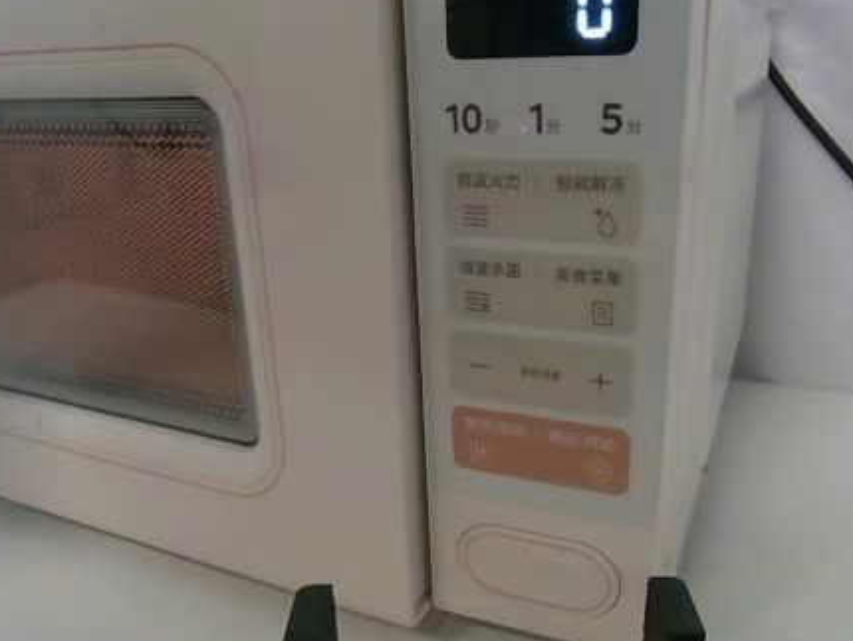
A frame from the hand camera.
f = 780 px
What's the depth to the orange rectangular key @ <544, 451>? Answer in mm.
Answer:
roughly 248 mm
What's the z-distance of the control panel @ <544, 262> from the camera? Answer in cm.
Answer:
roughly 22.6 cm
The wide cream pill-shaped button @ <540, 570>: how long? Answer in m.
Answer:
roughly 0.056 m
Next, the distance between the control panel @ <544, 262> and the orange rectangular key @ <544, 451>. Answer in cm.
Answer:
roughly 6.1 cm
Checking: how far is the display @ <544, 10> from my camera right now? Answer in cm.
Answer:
roughly 20.3 cm
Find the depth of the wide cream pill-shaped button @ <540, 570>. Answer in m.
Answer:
roughly 0.265 m
